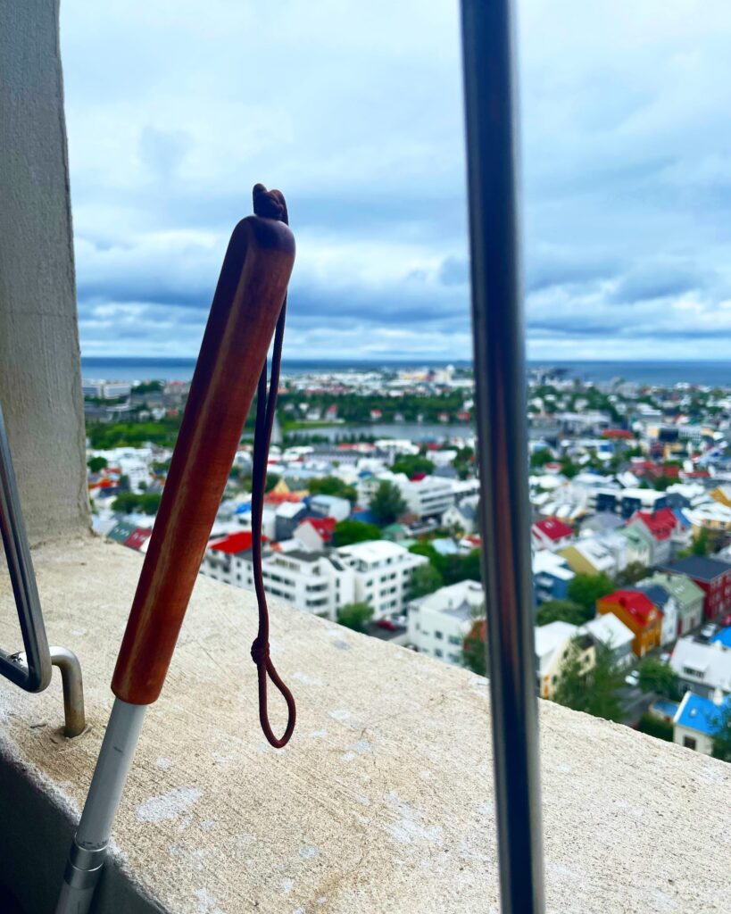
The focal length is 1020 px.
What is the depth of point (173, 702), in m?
0.604
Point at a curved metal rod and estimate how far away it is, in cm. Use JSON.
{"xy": [70, 690], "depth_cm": 55.9}
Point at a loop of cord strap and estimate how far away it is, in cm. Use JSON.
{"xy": [261, 481], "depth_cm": 44.1}
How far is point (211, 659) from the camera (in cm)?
65.5
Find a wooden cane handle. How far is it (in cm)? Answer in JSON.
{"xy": [206, 450], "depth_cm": 41.5}
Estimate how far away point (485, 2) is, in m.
0.337
